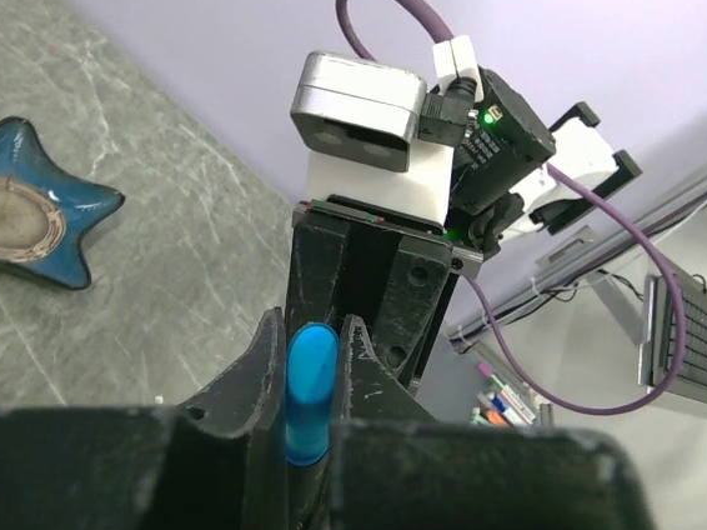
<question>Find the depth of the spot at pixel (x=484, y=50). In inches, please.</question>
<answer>From the viewpoint of this photo, the spot at pixel (x=484, y=50) is 26.9 inches away.</answer>
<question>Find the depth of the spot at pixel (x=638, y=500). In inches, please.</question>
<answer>From the viewpoint of this photo, the spot at pixel (x=638, y=500) is 1.3 inches away.</answer>
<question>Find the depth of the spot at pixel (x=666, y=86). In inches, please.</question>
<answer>From the viewpoint of this photo, the spot at pixel (x=666, y=86) is 25.7 inches away.</answer>
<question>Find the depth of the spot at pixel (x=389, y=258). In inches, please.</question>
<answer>From the viewpoint of this photo, the spot at pixel (x=389, y=258) is 7.7 inches away.</answer>
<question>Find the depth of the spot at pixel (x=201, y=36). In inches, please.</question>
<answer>From the viewpoint of this photo, the spot at pixel (x=201, y=36) is 30.2 inches away.</answer>
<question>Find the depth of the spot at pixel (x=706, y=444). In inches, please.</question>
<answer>From the viewpoint of this photo, the spot at pixel (x=706, y=444) is 41.2 inches away.</answer>
